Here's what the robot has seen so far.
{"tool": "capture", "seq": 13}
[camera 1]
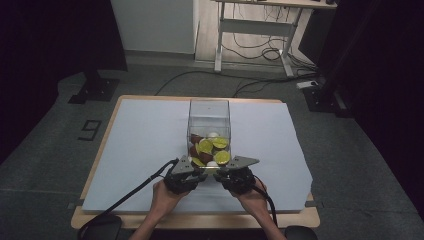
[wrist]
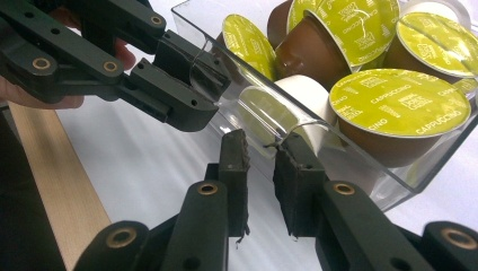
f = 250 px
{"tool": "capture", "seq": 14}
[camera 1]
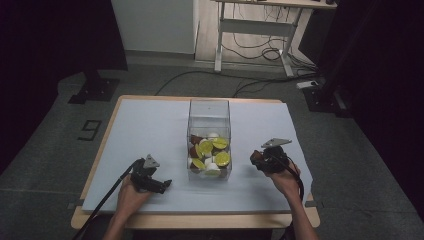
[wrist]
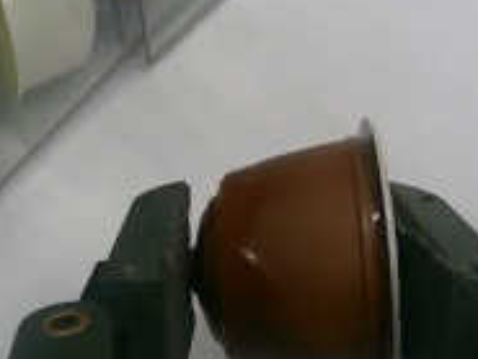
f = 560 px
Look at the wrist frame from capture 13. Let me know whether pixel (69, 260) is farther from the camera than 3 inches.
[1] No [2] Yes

2

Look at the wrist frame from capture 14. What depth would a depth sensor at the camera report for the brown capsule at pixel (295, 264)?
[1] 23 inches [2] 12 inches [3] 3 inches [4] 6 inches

3

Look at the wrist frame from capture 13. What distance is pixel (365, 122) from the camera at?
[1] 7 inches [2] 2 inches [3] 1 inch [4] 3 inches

4

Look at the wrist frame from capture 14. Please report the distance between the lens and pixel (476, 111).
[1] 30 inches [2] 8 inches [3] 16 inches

2

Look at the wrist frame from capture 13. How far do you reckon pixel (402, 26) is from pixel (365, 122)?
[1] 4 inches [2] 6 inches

1

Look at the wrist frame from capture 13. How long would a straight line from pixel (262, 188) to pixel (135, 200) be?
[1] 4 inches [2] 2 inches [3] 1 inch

1

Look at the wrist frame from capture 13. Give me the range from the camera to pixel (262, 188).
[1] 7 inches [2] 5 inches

1

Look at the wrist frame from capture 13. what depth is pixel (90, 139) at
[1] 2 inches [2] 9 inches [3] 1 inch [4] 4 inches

2

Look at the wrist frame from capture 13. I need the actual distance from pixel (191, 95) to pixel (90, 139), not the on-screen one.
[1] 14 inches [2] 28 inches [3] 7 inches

3

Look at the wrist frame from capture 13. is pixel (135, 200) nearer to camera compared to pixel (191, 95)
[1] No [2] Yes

1

